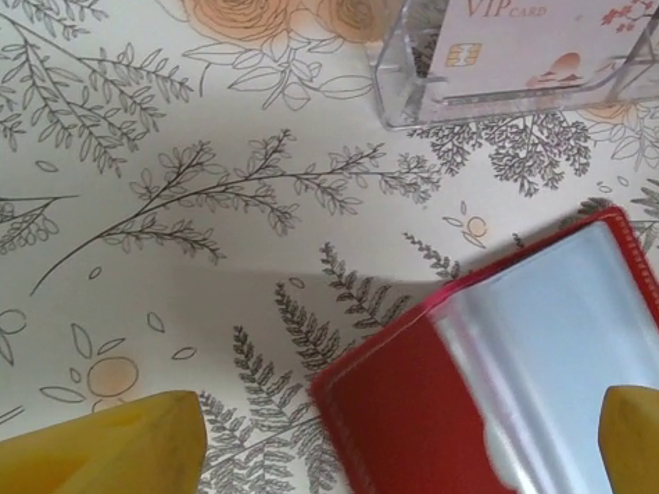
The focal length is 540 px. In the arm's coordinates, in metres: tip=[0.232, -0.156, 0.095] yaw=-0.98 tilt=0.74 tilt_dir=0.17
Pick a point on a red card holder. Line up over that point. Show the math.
Red card holder: at (403, 418)
Spot straight below the gripper: (310, 377)
Gap right in the picture ≈ 0.029 m
Gap up in the picture ≈ -0.014 m
Picture right, in the arm's axes = (cos(yaw), sin(yaw)) = (cos(-0.98), sin(-0.98)) = (0.557, -0.830)
Picture up, in the arm's axes = (-sin(yaw), cos(yaw)) = (0.830, 0.557)
Move = gap right × picture right + gap up × picture up = 0.029 × (0.557, -0.830) + (-0.014) × (0.830, 0.557) = (0.005, -0.032) m
Target = tip + move = (0.232, -0.156) + (0.005, -0.032) = (0.237, -0.188) m
Length of the move = √(0.005² + (-0.032)²) = 0.032 m
Lined up already (within 0.02 m)? 0.032 ≥ 0.02, so no
